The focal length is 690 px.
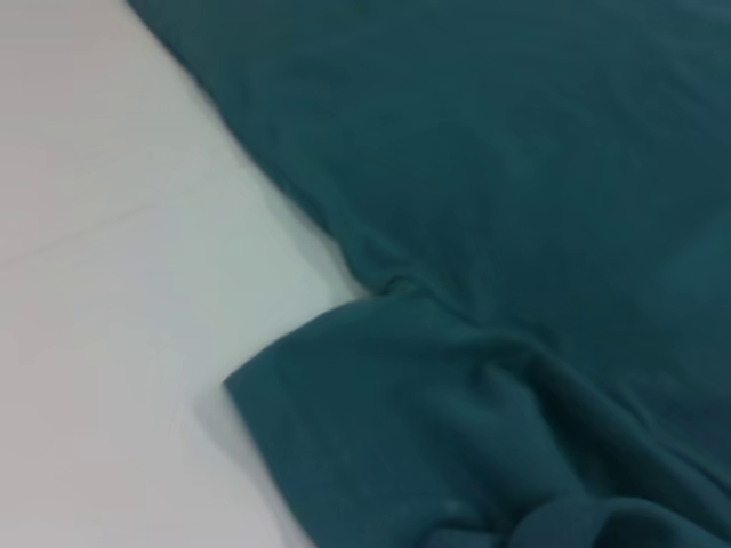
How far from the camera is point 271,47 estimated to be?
38.4 centimetres

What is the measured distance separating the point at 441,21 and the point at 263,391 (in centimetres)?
25.5

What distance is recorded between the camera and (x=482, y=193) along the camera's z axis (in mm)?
293

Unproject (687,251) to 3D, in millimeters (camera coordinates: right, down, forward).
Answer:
(123, -10, 262)

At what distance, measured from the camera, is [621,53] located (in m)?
0.36

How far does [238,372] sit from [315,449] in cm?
4.0

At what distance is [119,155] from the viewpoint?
0.33 m

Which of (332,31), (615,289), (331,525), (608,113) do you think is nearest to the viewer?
(331,525)

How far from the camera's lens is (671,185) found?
0.953ft

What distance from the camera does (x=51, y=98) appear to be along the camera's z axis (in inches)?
14.48

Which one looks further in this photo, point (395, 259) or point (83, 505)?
point (395, 259)

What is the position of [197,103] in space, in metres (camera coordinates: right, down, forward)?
(-0.082, -0.090, 0.358)

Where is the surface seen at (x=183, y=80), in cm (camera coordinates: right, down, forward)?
(-9.2, -10.5, 37.1)

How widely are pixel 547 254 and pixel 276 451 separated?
123mm

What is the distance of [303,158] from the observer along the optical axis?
0.32 meters

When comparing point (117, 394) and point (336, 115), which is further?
point (336, 115)

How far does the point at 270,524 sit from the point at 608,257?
153mm

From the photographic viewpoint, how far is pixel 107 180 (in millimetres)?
321

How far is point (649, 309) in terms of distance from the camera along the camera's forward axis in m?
0.24

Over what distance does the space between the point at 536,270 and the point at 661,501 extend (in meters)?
0.09

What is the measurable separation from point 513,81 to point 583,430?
7.74 inches

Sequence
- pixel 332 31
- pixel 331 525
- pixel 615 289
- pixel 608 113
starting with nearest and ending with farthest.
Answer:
1. pixel 331 525
2. pixel 615 289
3. pixel 608 113
4. pixel 332 31

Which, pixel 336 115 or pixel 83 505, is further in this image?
pixel 336 115
